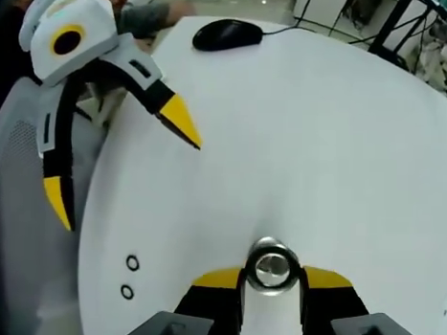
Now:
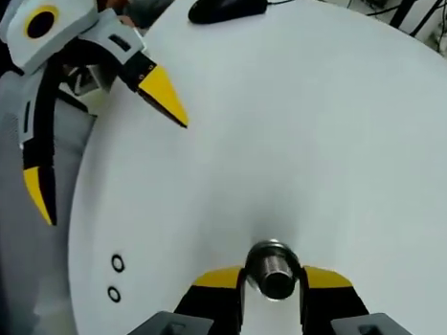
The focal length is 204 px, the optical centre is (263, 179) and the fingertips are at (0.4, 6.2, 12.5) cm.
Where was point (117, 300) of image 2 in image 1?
[129, 298]
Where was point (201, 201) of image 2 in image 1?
[208, 209]
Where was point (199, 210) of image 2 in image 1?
[206, 216]
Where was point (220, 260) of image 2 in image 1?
[221, 261]
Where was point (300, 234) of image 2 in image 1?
[294, 237]
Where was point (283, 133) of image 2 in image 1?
[278, 153]
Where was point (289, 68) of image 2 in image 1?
[281, 97]
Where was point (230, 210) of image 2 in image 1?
[233, 216]
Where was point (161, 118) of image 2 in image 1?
[175, 139]
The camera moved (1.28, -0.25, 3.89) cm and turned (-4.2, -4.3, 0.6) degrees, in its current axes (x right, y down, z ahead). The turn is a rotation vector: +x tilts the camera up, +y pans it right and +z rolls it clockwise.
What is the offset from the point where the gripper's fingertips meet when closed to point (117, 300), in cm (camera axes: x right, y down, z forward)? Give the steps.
In image 1: (129, 298)
Lens distortion: too large to triangulate
Depth by eye ≈ 14.3 cm
Right of the camera ≈ -15.3 cm
Down from the camera ≈ 12.8 cm
Offset = (right, down, depth) - fingertips = (-15.3, 12.8, 14.3) - (0.4, 6.2, 12.5) = (-15.7, 6.6, 1.8) cm
Between the fingers? no
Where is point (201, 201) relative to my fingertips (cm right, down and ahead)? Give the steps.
In image 1: (208, 209)
Lens distortion: small
With the camera's turn undone = (208, 209) rotated by (4.2, 4.3, -0.6) degrees = (225, 194)
Parallax in x = 225 - 201 = 24 px
Pixels from centre = 225 - 263 = -38 px
Depth = (focal length × move right - pixels from centre × move ahead) / parallax = (204 × 1.28 - (-38) × 3.89) / 24 = (261.12 - (-147.82)) / 24 = 408.94 / 24 = 17.0 cm
Right of the camera = (x - centre x) × depth / focal length = (201 - 263) × 17.0 / 204 = -5.2 cm
Down from the camera = (y - centre y) × depth / focal length = (201 - 179) × 17.0 / 204 = 1.8 cm
Offset = (right, down, depth) - fingertips = (-5.2, 1.8, 17.0) - (0.4, 6.2, 12.5) = (-5.6, -4.4, 4.5) cm
Between the fingers? no
